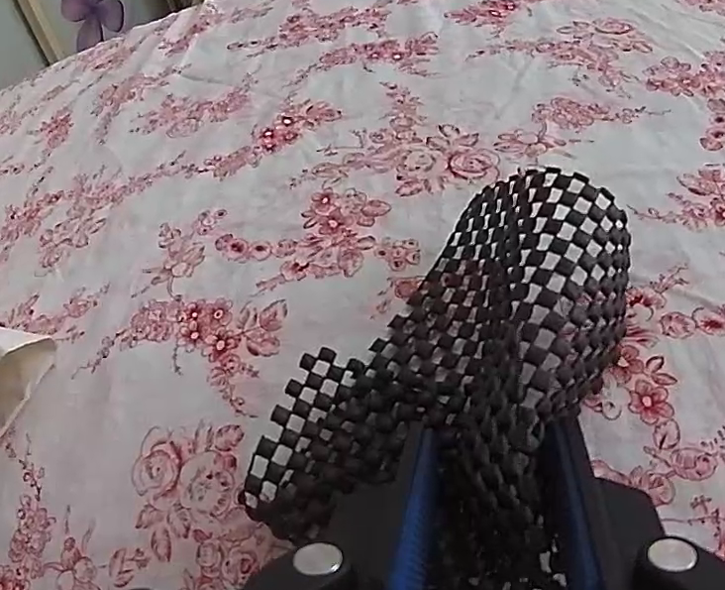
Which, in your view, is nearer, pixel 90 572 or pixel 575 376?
pixel 575 376

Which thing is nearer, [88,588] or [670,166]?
[88,588]

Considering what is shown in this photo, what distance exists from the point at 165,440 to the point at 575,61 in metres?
0.198

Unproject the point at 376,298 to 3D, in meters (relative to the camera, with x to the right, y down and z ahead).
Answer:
(0.004, 0.001, 0.167)

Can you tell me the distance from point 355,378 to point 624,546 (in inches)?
2.89

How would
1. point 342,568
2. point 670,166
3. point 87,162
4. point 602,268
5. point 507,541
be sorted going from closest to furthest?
point 342,568 < point 507,541 < point 602,268 < point 670,166 < point 87,162

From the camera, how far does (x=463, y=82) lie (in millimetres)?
227

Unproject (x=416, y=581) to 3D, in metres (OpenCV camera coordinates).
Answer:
(0.007, 0.043, 0.084)

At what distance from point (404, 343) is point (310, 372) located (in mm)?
23

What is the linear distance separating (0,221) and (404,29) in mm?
228

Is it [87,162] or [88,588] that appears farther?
[87,162]

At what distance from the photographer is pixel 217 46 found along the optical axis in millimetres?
326

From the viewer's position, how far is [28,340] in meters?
0.188

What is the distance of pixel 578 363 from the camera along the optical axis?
11.6cm

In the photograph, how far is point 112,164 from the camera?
268 millimetres

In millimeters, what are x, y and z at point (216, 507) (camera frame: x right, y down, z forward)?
(-37, 50, 140)

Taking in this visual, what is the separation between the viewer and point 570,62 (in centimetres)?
21.8

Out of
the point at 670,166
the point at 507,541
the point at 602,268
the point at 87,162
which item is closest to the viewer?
the point at 507,541

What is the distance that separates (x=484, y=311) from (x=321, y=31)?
8.96 inches

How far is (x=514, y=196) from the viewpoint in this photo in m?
0.139

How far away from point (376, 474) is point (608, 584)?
0.057 metres

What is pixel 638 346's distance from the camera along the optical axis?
133mm

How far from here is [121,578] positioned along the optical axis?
0.134 metres
